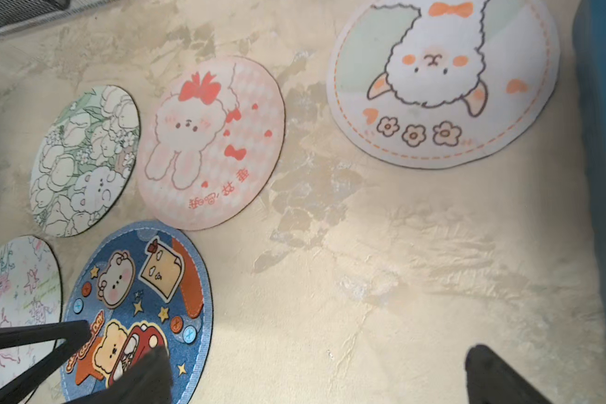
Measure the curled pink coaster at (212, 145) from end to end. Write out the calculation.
Physical size ≈ 17.8 cm
Opposite edges: (160, 219), (262, 67)
Size in the image = √((262 - 160)² + (219 - 67)²) = 183 px
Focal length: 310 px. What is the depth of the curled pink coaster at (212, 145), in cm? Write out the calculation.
Depth = focal length · physical size / size in the image = 310 · 17.8 / 183 = 30.2 cm
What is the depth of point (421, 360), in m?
0.211
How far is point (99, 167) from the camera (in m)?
0.366
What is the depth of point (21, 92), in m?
0.474
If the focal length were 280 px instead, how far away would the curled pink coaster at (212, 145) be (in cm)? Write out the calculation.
Depth = focal length · physical size / size in the image = 280 · 17.8 / 183 = 27.2 cm
